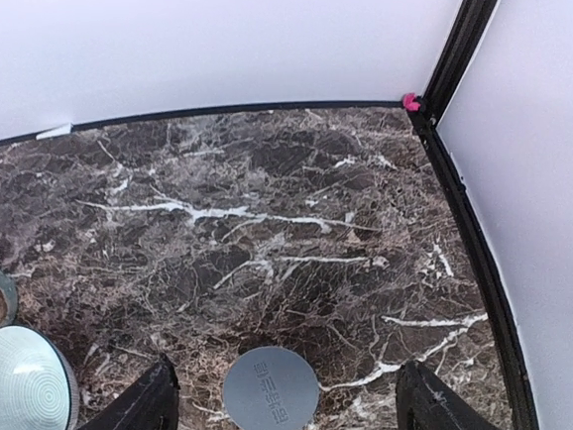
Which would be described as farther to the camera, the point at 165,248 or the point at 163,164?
the point at 163,164

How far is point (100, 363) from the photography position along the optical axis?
25.3 centimetres

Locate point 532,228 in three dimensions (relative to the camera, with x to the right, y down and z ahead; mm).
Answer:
(276, 16, 313)

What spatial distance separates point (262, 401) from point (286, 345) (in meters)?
0.120

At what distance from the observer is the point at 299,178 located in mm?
367

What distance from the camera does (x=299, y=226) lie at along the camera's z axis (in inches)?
13.27

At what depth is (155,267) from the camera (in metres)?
0.304

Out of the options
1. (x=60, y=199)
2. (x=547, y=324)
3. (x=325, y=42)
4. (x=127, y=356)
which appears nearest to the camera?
(x=127, y=356)

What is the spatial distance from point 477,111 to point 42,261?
0.556 meters

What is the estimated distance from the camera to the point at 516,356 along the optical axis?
0.310 metres

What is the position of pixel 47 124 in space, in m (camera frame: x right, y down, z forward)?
(-0.354, -0.133, 0.404)

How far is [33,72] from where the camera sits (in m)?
0.329

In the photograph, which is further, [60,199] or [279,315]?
[60,199]

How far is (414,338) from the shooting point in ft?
0.932

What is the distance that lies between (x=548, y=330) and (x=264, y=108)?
0.442 metres

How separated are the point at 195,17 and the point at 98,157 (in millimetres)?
201

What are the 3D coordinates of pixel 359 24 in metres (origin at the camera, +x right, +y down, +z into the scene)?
(0.089, -0.231, 0.361)

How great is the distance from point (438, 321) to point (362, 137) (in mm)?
234

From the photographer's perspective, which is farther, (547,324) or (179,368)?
(547,324)

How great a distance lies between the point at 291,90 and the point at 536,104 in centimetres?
31.1

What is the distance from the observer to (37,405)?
21.0 centimetres

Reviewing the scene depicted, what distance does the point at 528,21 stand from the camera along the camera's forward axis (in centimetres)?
26.7

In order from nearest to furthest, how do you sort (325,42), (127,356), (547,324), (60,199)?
(127,356) → (547,324) → (60,199) → (325,42)
